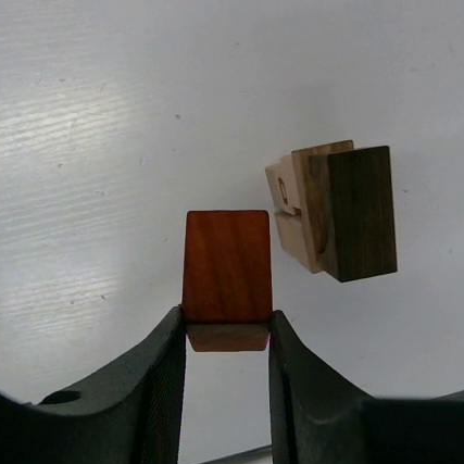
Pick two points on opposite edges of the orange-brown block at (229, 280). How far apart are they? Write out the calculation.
Real size ≈ 2.9 cm
Edge pixels: (183, 280), (271, 280)
Size in pixels = 271 - 183 = 88 px
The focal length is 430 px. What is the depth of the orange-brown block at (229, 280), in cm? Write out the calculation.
Distance = focal length · real size / size in pixels = 430 · 2.9 / 88 = 14.2 cm
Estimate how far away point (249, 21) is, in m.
0.29
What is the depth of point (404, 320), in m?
0.36
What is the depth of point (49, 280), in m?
0.31
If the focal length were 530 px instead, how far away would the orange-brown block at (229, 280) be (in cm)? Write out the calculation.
Distance = focal length · real size / size in pixels = 530 · 2.9 / 88 = 17.5 cm
